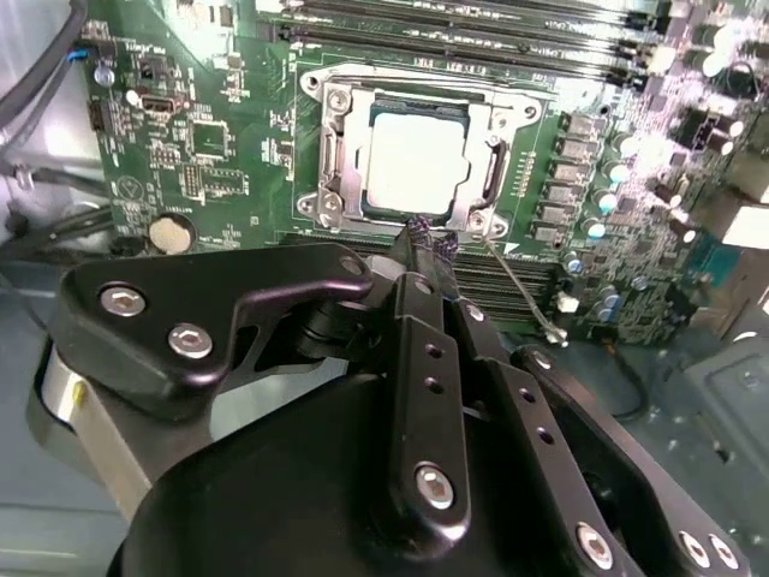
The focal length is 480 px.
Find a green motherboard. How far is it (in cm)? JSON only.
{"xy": [565, 131], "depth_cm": 20.4}
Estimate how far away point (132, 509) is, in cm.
6.5
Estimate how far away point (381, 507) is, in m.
0.061
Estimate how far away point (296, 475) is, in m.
0.064
